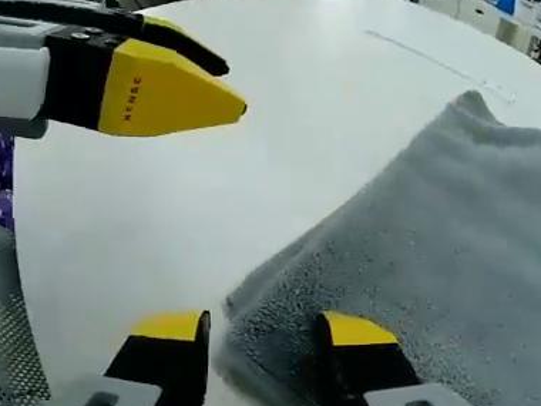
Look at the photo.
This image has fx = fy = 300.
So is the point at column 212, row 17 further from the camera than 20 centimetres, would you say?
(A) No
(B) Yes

(B)

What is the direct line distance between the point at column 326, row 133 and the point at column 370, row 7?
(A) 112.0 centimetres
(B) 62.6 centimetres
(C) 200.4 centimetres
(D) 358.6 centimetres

(B)

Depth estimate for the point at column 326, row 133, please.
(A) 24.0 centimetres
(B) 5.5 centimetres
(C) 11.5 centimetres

(A)

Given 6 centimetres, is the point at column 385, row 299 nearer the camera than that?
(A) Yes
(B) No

(B)

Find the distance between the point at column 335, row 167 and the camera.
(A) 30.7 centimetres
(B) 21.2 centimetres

(B)

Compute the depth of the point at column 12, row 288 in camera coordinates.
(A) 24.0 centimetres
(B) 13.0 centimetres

(B)

